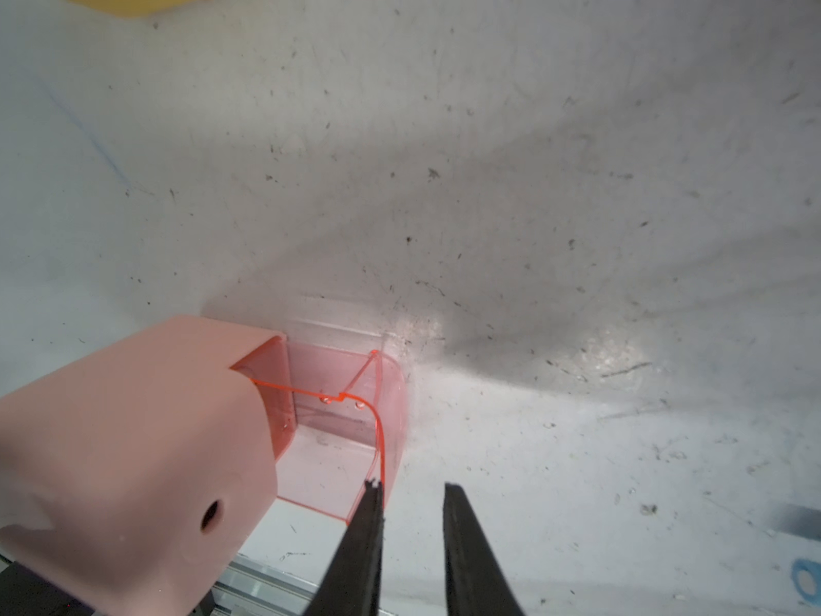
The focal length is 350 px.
- Tell me how far into the scene the pink pencil sharpener @ (116, 454) sits, measured from the camera. In cm, please.
= 8.4
- Is the pink pencil sharpener @ (116, 454) positioned to the left or right of the gripper in this frame?
= left
- Find how much the pink pencil sharpener @ (116, 454) is above or below the end effector axis, per the wrist camera. In cm, please. Positive means up.
= +2.0
